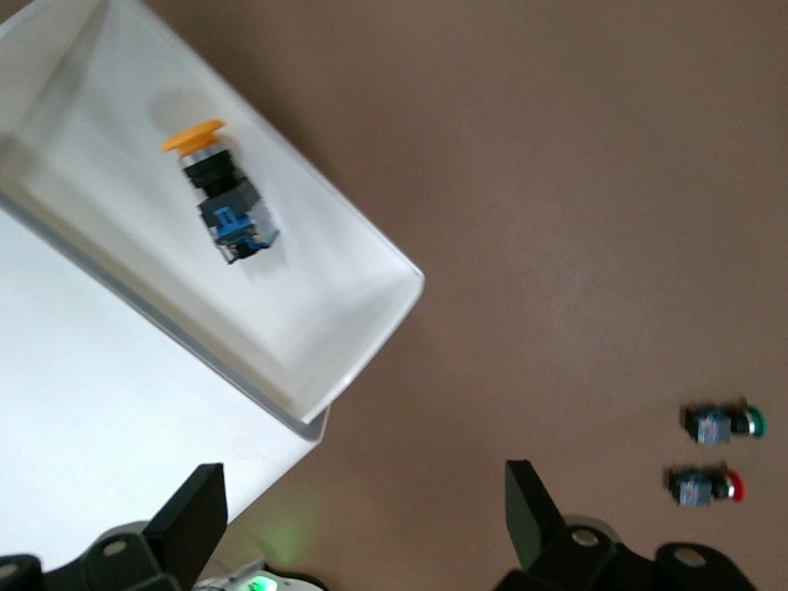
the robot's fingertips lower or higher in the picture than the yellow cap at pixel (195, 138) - lower
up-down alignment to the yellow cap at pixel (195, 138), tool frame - 14.0 cm up
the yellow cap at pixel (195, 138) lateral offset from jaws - 10.9 cm left
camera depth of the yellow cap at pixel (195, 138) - 28.4 cm
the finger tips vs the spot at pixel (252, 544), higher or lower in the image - higher
